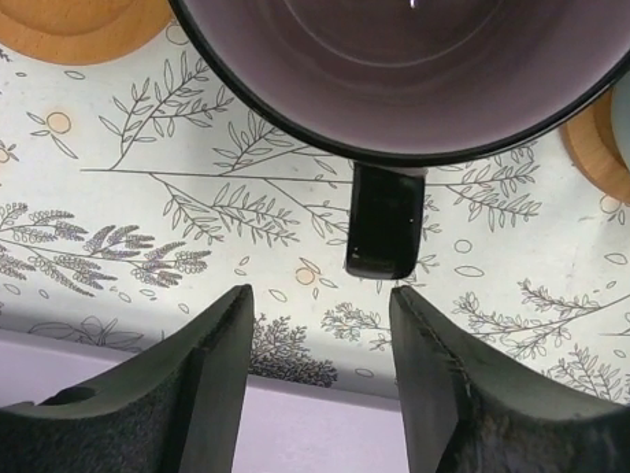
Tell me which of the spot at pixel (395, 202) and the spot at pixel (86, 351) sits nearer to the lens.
The spot at pixel (395, 202).

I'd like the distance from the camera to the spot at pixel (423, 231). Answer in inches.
8.0 inches.

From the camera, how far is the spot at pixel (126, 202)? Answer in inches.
8.1 inches.

